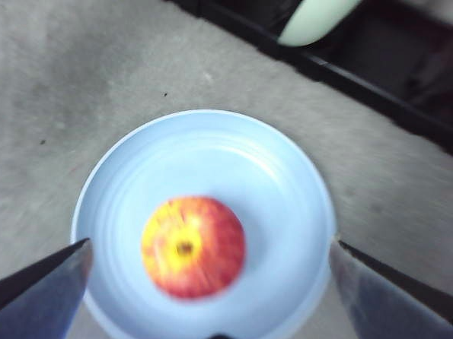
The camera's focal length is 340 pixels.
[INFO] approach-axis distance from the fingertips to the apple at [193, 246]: 7.0 centimeters
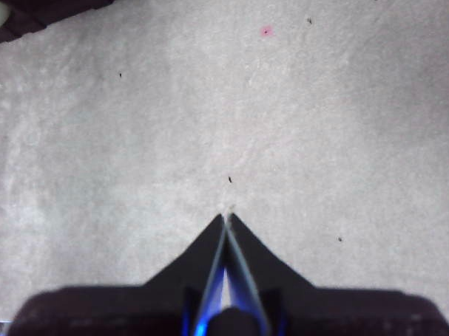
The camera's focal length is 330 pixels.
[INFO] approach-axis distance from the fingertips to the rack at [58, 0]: 28.1 centimeters
